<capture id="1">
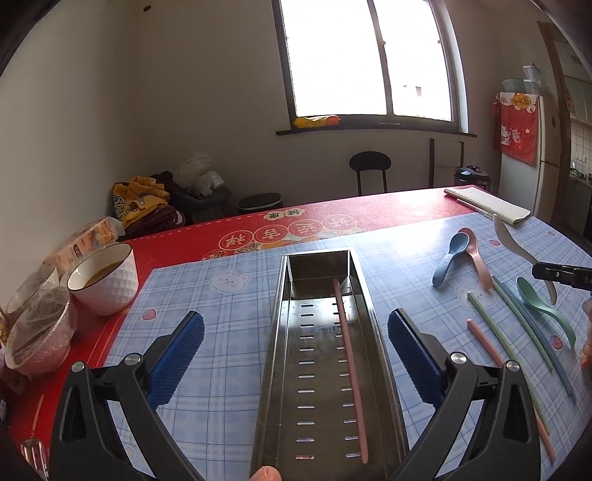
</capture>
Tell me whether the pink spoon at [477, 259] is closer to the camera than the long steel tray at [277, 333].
nope
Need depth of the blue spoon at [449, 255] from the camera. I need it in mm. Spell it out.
two hundred eighty millimetres
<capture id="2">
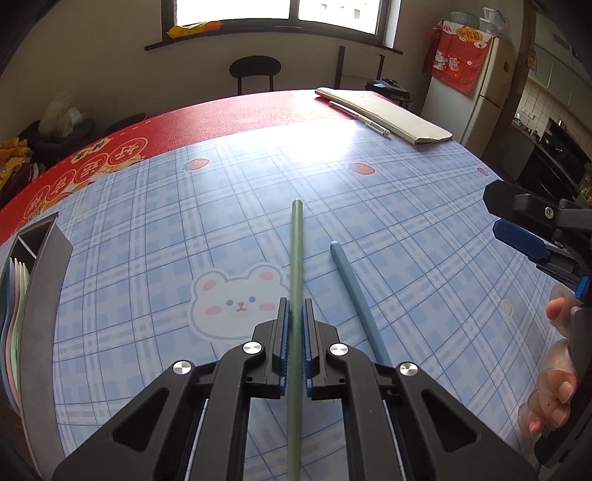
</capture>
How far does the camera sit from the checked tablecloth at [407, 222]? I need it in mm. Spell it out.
one hundred eighty-five millimetres
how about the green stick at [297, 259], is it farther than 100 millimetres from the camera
yep
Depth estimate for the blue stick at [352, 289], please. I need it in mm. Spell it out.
one hundred thirty-nine millimetres
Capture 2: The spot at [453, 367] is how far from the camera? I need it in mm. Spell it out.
one hundred seven millimetres
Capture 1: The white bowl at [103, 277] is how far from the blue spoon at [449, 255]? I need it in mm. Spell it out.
five hundred seven millimetres
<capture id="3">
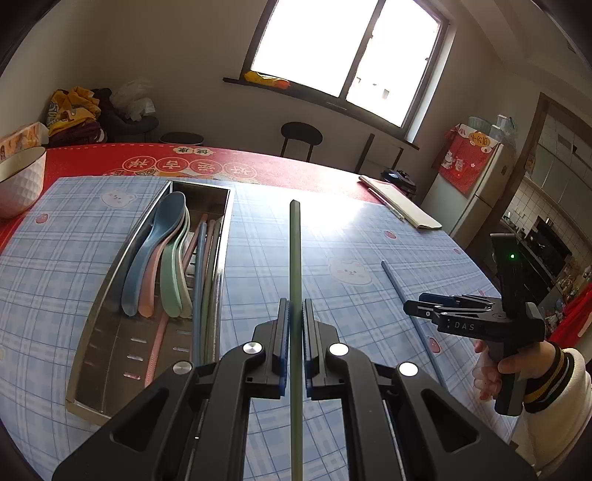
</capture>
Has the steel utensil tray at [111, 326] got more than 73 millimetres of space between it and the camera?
yep
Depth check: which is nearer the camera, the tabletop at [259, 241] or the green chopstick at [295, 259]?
the green chopstick
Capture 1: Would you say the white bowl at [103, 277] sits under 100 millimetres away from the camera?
nope
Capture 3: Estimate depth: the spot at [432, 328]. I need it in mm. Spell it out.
two hundred fifty-three millimetres
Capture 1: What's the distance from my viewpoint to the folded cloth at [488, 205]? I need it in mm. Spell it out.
four hundred forty-two millimetres
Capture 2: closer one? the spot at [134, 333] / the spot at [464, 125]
the spot at [134, 333]
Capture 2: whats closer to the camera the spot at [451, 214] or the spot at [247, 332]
the spot at [247, 332]
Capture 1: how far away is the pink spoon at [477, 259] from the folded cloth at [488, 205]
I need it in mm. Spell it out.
three hundred thirty-four millimetres
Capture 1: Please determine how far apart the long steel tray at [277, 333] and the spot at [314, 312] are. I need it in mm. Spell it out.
seventy-nine millimetres
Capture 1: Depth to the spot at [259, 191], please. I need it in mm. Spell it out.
one thousand two hundred forty-seven millimetres
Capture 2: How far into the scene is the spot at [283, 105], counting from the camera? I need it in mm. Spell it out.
three hundred fifty-five millimetres
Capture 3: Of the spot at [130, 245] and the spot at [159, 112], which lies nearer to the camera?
the spot at [130, 245]
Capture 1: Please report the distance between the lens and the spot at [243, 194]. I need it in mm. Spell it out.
one thousand two hundred thirty-seven millimetres
